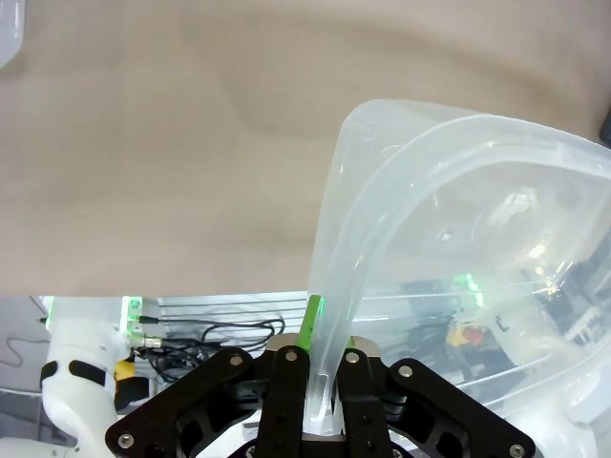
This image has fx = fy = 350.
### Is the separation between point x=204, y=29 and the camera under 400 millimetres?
Yes.

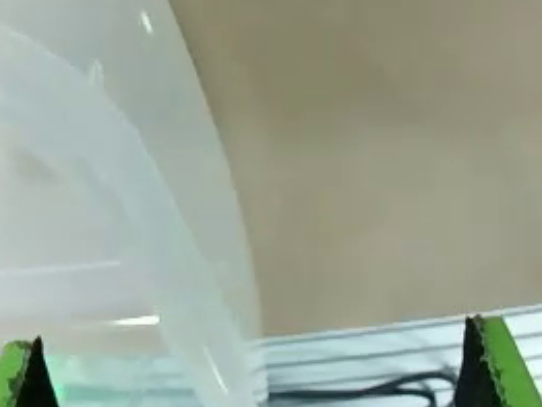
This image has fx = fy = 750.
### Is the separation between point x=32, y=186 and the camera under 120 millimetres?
No.

